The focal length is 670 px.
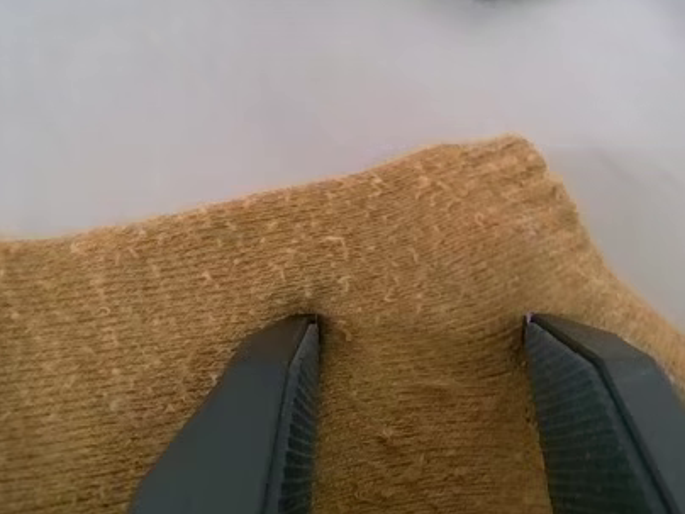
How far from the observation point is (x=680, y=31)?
157 mm

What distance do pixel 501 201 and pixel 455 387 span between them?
1.20 inches

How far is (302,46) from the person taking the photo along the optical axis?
0.13 meters

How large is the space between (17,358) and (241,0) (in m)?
0.08

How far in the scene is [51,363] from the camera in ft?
0.28

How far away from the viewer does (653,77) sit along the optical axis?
148mm

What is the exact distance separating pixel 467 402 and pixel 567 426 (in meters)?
0.02

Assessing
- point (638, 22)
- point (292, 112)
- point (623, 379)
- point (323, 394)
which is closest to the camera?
point (623, 379)

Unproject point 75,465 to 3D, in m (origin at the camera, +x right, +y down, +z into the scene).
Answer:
(-0.033, 0.026, 0.083)

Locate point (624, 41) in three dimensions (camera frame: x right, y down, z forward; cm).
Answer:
(6.4, -4.9, 15.2)

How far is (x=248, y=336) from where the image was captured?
8.7 centimetres

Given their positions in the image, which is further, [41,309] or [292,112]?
[292,112]

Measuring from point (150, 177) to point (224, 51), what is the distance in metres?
0.03

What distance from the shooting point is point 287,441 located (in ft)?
0.22

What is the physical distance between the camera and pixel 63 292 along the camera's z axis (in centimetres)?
9.1

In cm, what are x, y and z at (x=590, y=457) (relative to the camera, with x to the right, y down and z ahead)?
(2.7, 2.2, 7.1)

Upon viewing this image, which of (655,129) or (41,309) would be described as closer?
(41,309)

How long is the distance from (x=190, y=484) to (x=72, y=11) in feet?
0.33

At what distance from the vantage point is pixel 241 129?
0.12 metres

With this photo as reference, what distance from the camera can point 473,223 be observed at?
0.10 metres

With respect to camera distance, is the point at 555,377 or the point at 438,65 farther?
the point at 438,65

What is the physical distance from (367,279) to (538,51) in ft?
0.26

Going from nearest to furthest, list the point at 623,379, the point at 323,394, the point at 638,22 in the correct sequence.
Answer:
the point at 623,379 → the point at 323,394 → the point at 638,22
